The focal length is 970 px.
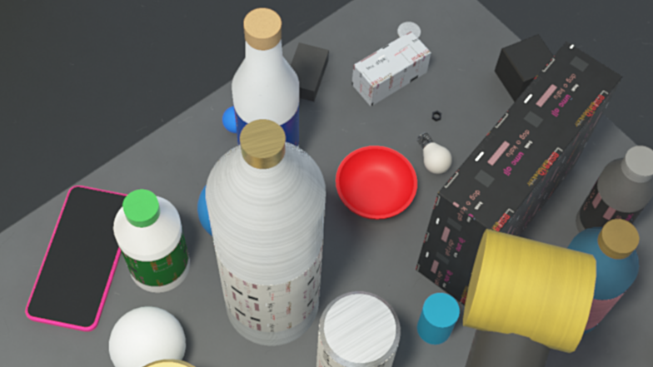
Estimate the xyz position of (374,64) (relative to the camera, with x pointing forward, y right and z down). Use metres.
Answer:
(1.000, 0.049, -0.123)

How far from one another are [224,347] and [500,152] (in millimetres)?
312

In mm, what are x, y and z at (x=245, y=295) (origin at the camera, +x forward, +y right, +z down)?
(795, -66, 92)

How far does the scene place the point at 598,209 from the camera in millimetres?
906

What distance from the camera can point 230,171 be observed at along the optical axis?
0.678 metres

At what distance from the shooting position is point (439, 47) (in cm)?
105.9

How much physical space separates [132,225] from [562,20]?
1287 millimetres

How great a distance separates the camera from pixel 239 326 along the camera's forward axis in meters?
0.884

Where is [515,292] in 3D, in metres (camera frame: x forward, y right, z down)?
(0.565, 0.110, 0.064)

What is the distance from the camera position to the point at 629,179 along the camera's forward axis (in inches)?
33.78

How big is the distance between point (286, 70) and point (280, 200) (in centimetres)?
19.8

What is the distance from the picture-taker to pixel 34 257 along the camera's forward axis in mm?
934

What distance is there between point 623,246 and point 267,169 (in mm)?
311

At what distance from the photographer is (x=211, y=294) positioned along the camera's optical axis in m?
0.922

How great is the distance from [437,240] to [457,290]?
7.5 centimetres

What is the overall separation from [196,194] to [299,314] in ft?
0.630

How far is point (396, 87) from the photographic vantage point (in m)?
1.025

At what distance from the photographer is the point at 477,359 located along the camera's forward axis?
598mm
